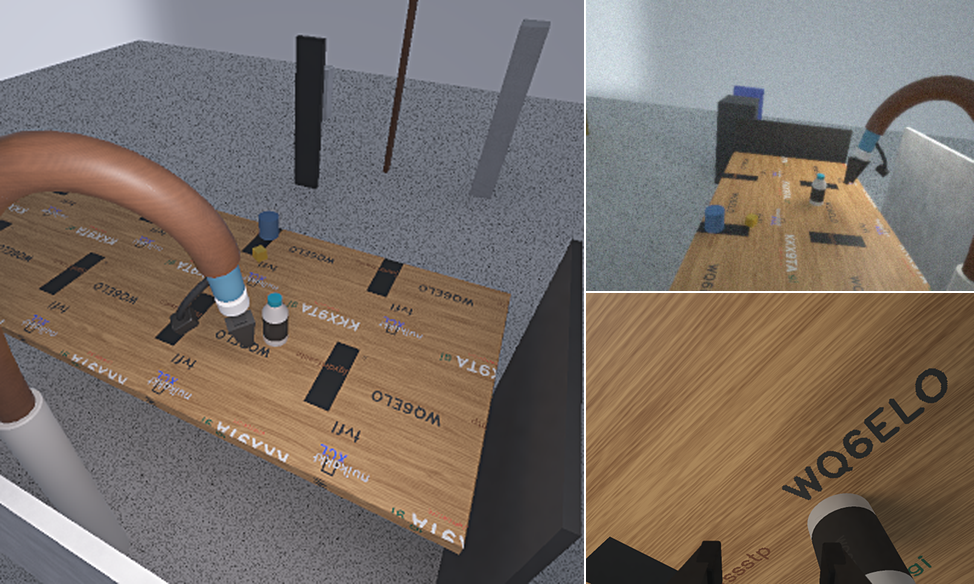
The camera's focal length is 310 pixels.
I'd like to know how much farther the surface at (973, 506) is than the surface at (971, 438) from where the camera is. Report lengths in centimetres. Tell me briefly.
3.7 centimeters farther.
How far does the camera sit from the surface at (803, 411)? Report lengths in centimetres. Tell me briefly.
19.6 centimeters, roughly.
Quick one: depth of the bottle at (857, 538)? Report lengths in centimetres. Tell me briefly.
Its depth is about 19.6 centimeters.
